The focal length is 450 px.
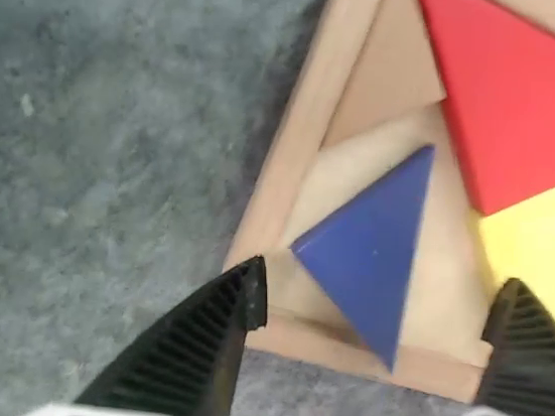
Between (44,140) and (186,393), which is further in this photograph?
(44,140)

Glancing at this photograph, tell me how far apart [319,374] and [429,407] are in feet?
0.147

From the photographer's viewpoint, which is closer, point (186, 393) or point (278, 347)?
point (186, 393)

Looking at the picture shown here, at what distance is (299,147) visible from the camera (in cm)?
11.5

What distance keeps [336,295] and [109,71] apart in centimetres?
8.4

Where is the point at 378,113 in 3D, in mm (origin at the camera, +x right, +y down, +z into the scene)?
(26, -24, 115)

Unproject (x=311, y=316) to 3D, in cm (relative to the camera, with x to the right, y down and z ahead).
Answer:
(1.1, 3.4, 14.2)

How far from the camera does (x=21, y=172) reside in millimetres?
120

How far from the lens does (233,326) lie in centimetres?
10.2

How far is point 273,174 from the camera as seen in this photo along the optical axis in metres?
0.117

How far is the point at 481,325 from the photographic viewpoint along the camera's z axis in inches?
5.91

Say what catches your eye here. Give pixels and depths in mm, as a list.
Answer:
- red triangle (506,90): 114 mm
- wooden tray (304,140): 115 mm
- blue triangle (370,252): 126 mm

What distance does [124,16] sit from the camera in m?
0.109

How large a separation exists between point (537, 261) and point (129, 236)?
119 mm

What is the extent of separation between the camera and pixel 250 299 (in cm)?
11.1

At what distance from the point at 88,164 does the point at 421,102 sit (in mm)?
87

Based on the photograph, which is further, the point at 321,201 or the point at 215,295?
the point at 321,201

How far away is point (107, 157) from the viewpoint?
0.394ft
